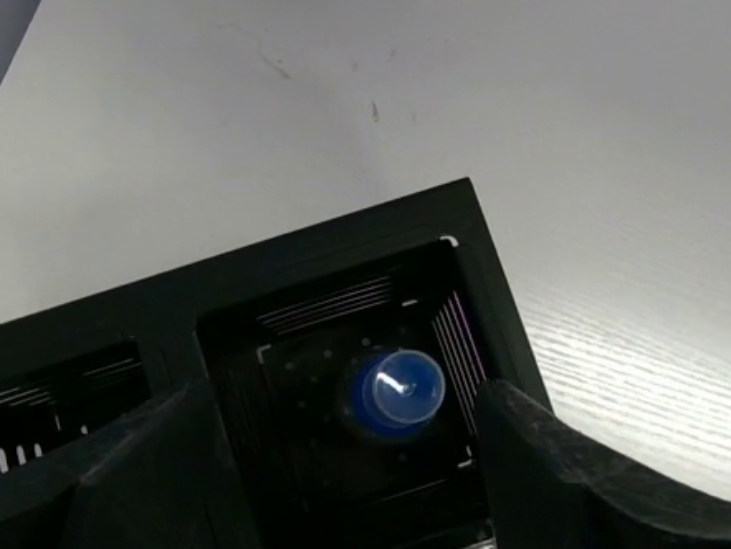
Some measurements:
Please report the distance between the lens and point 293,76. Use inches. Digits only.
13.1
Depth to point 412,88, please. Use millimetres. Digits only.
330
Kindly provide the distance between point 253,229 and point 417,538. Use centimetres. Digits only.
18.6
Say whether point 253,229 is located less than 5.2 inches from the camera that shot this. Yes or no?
No.
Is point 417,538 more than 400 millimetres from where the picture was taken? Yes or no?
No.
